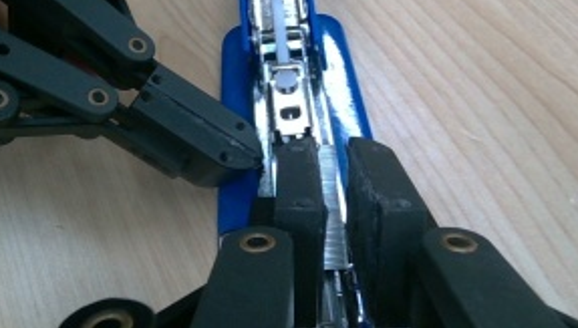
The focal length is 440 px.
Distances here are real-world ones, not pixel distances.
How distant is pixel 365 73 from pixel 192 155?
0.08m

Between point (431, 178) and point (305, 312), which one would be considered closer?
point (305, 312)

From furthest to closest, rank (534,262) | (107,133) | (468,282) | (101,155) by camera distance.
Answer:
(101,155) > (534,262) > (107,133) > (468,282)

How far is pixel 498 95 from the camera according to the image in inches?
6.45

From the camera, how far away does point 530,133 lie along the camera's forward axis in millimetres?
157

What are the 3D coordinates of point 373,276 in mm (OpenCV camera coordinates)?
(15, 20, 80)

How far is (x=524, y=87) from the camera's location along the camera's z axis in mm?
164

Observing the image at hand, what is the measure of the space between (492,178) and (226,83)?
0.10 meters

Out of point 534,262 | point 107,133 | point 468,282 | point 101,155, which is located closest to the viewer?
point 468,282

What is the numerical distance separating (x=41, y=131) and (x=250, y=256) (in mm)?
75

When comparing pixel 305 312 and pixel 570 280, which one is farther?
pixel 570 280

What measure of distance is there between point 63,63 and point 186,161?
4.0 cm

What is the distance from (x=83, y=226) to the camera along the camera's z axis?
0.16 meters

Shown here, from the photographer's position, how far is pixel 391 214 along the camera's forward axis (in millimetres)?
73

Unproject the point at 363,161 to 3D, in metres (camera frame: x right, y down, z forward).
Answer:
(0.015, 0.000, 0.087)

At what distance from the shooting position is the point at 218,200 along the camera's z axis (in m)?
0.14

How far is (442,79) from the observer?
0.17 metres

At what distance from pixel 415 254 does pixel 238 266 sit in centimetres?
3.0

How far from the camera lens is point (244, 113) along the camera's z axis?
15.6cm

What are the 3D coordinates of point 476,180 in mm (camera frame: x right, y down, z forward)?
(66, 6, 152)

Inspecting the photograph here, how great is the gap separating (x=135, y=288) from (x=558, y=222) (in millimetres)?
143

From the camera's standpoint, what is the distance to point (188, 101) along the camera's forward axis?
0.400 ft

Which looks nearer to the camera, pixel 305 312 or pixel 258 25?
pixel 305 312
